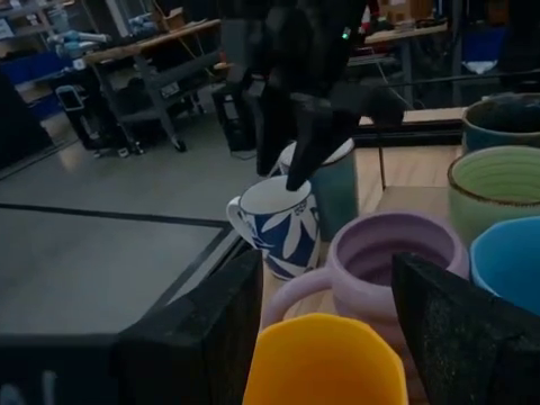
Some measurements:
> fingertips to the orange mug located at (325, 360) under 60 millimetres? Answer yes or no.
No.
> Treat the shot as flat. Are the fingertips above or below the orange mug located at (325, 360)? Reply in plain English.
In the shot, the fingertips are above the orange mug located at (325, 360).
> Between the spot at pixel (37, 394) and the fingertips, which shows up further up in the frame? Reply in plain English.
In the frame, the fingertips appear further up.
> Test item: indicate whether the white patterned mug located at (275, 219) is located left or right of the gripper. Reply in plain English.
Measured against the claw, the white patterned mug located at (275, 219) lies left.
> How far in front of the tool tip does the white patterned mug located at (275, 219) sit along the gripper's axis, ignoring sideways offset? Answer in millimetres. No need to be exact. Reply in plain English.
Measured along the approach axis, the fingertips are short of the white patterned mug located at (275, 219) by 249 millimetres.
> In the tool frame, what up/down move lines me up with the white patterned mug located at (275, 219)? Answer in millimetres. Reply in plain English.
The TCP, moving up or down in the gripper's frame to center on the white patterned mug located at (275, 219), needs to go 85 millimetres down.
